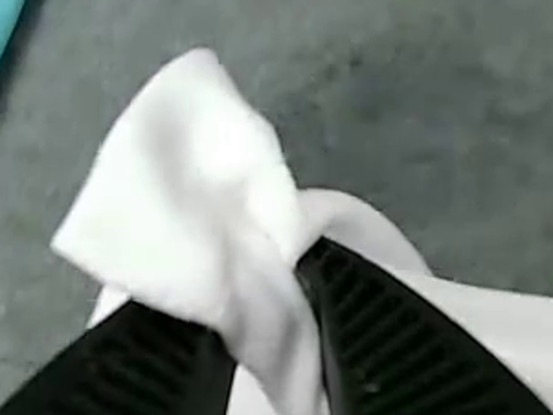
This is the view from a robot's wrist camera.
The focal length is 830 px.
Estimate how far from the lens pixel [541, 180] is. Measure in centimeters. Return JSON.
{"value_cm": 30.7}

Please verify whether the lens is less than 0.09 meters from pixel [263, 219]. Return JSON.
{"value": false}

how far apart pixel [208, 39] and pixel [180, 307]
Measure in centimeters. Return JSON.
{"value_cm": 19.1}

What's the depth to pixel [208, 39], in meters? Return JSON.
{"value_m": 0.289}

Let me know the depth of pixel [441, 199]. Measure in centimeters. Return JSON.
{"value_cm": 30.2}

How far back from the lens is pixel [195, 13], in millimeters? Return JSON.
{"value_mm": 289}

